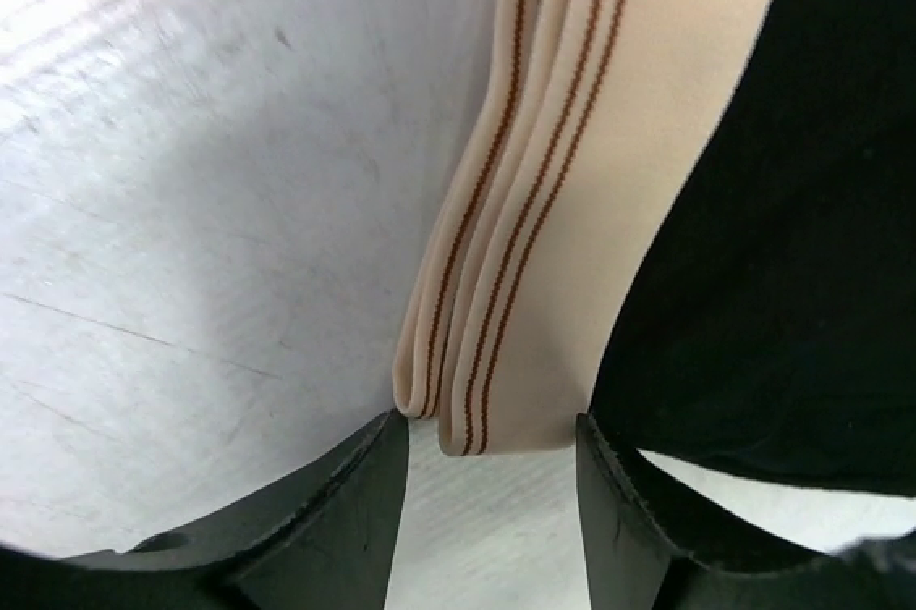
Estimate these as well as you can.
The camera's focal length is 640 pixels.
Does the end effector have to travel left to line up with the tan waistband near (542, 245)?
Answer: No.
Tell me how much farther the gripper must advance to line up with the tan waistband. I need it in mm.
Answer: 17 millimetres.
